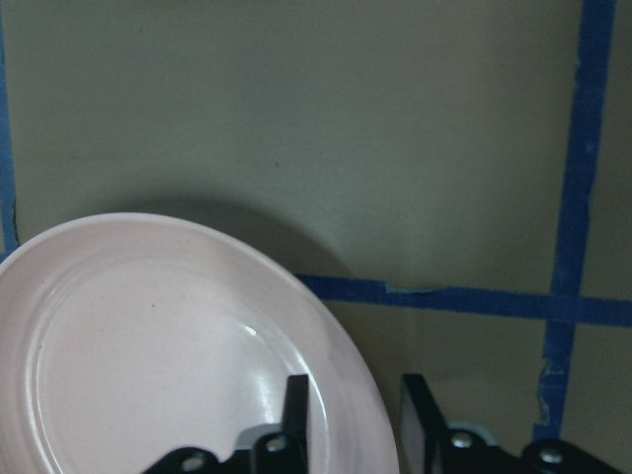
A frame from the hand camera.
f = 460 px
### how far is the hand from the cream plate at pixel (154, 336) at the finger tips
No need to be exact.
4 in

